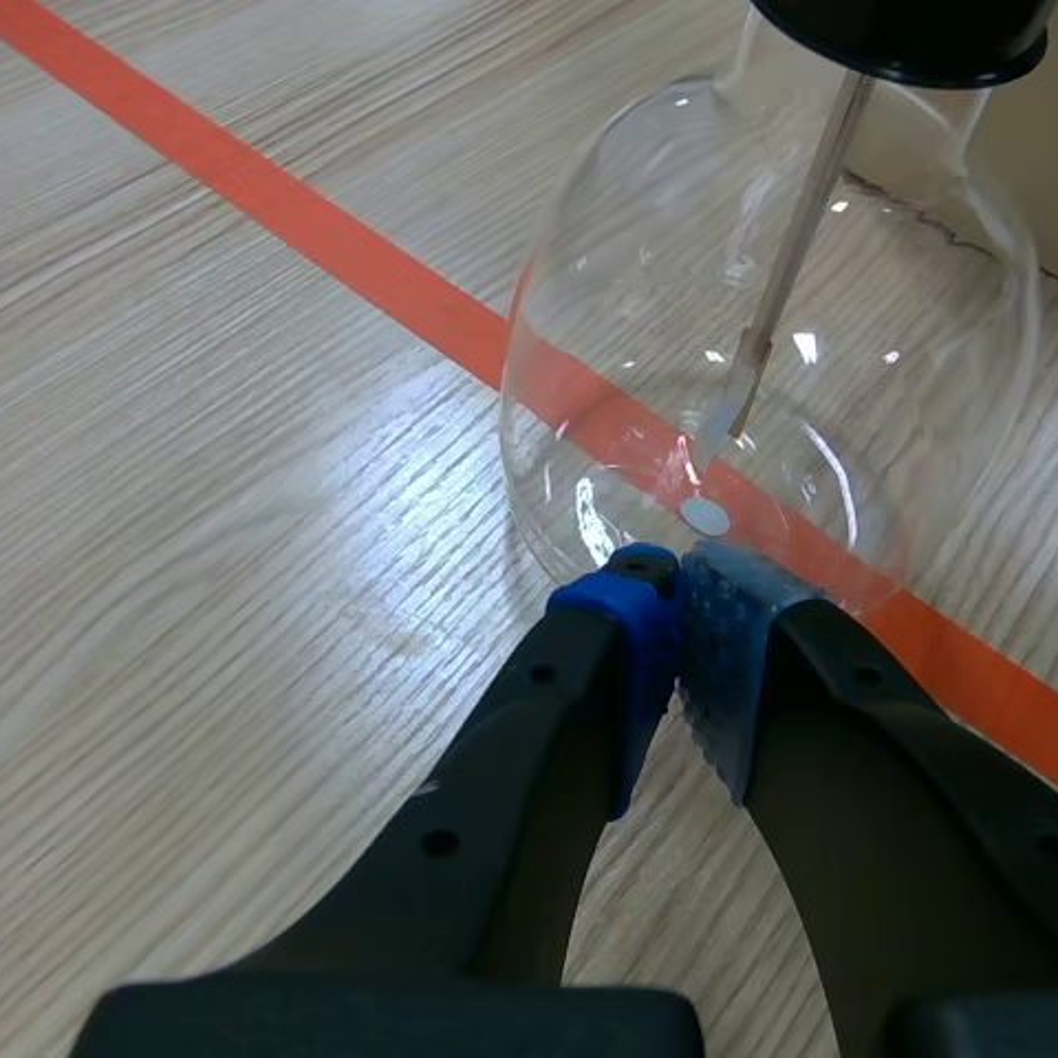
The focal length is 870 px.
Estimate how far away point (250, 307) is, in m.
0.218
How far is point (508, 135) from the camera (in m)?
0.264
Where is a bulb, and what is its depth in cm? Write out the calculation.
Location: (895, 380)
Edge pixels: (536, 247), (1002, 436)
Apparent size = √((1002 − 536)² + (436 − 247)²) = 503 px
Real size ≈ 13.4 cm
Depth = focal length × real size / apparent size = 870 × 13.4 / 503 = 23.2 cm
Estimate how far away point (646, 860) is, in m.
0.161
